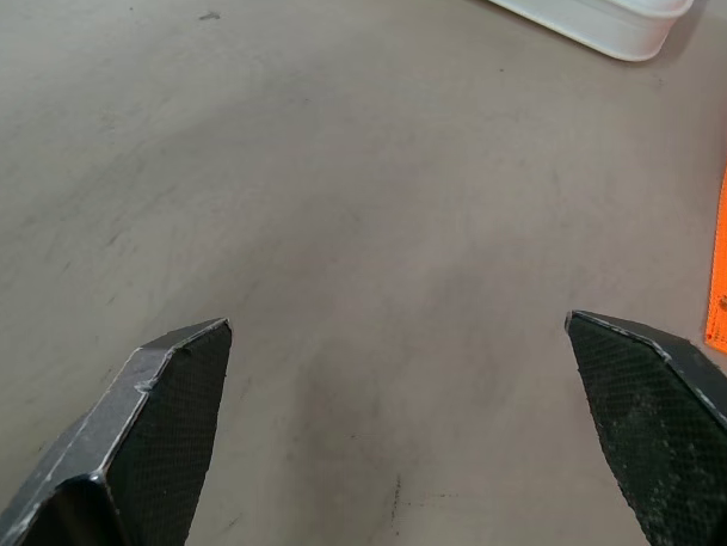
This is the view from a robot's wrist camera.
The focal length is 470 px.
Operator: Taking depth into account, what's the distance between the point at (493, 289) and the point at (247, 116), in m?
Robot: 0.105 metres
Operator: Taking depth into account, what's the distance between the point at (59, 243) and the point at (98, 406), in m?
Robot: 0.093 metres
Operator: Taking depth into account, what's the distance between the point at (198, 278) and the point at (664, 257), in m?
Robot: 0.151 metres
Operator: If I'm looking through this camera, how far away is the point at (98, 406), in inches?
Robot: 2.5 inches
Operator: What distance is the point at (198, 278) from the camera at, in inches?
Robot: 5.3 inches
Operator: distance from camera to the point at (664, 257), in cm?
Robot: 15.9 centimetres
